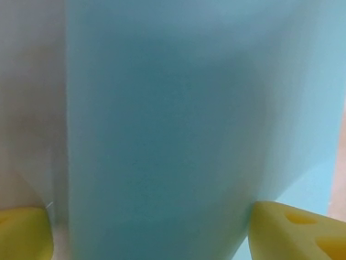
Input: What lateral correction lines the TCP up with the sheet at (212,46)?
Output: right 0.6 inches
Input: Quick check: fingertips to the sheet at (212,46), along the approach axis, how far?
Output: around 0.5 inches
Input: What vertical jog, in the gripper's own frame, puts the fingertips in line with the sheet at (212,46)?
Output: up 1.7 inches
